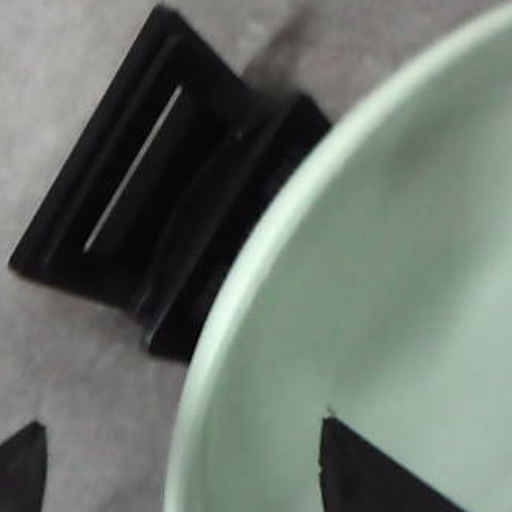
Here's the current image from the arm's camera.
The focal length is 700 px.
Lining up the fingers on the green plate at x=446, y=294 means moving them 6.8 centimetres to the right and 0.2 centimetres up.
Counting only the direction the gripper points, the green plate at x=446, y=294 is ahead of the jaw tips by 6.2 centimetres.
